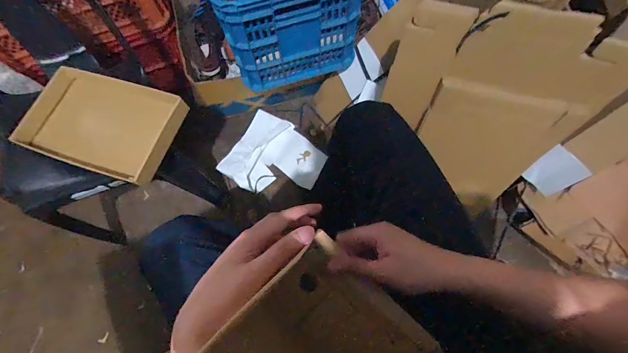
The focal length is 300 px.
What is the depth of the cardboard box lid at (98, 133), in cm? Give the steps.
Edges: (35, 100), (170, 145)
Real size ≈ 33.1 cm
Size in pixels = sqrt((170 - 35)^2 + (145 - 100)^2) = 142 px
Distance = focal length * real size / size in pixels = 300 * 33.1 / 142 = 69.9 cm
